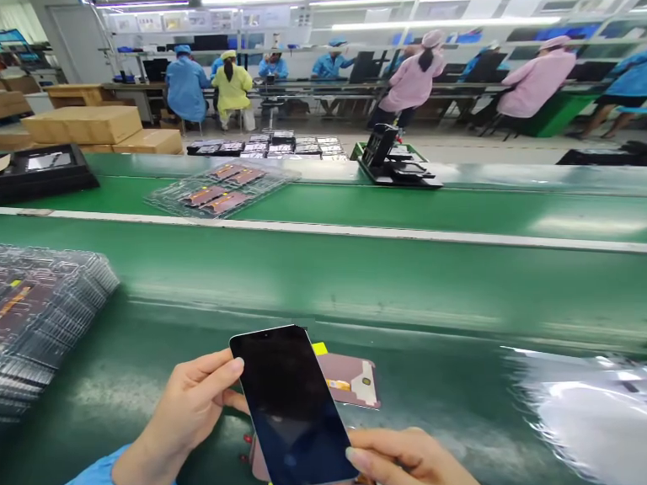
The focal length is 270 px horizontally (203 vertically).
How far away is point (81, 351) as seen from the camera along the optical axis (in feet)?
0.982

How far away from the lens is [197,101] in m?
3.083

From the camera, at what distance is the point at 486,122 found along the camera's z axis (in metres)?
4.739

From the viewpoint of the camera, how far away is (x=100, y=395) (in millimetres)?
266

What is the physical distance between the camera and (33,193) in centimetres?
57.6

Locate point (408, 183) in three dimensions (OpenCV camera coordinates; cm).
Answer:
(24.9, -24.8, 100.5)

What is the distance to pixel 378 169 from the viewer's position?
1.204 metres

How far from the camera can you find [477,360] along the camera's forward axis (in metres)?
0.472

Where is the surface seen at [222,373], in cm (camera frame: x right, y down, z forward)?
(-8.8, 15.9, 22.1)

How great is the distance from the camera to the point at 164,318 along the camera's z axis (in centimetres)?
37.8

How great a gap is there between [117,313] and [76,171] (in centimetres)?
67.3

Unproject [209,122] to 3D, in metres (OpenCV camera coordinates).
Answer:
(-1.807, -2.608, 4.056)

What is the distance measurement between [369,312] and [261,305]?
0.604 ft

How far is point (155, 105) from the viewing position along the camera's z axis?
3.450 metres

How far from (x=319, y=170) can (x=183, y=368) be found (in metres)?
0.966

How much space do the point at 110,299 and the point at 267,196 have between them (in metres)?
0.567
